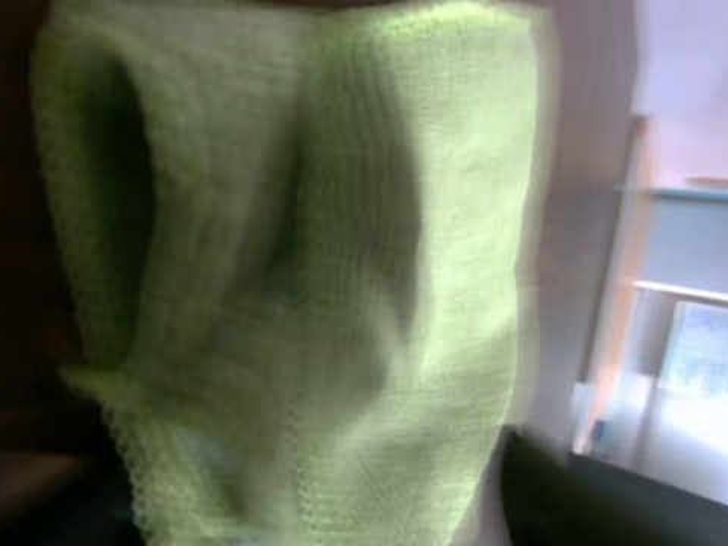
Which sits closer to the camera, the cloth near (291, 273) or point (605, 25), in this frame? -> The cloth near (291, 273) is in front.
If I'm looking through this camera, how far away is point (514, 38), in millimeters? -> Approximately 123 mm.
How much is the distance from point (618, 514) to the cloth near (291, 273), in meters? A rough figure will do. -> About 0.06 m apart.
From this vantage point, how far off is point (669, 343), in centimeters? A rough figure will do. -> Depth: 291 cm.
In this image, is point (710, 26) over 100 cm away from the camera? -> no
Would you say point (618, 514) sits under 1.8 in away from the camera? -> no
